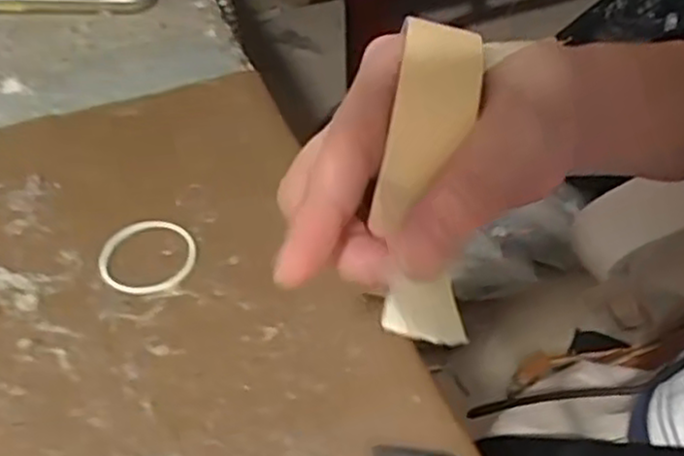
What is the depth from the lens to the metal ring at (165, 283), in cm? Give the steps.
Edge pixels: (98, 258), (197, 258)
True span across the view ≈ 4.5 cm
Span in pixels = 197 − 98 = 99 px
Focal length ≈ 740 px
Depth = focal length × true span / span in pixels = 740 × 4.5 / 99 = 33.6 cm
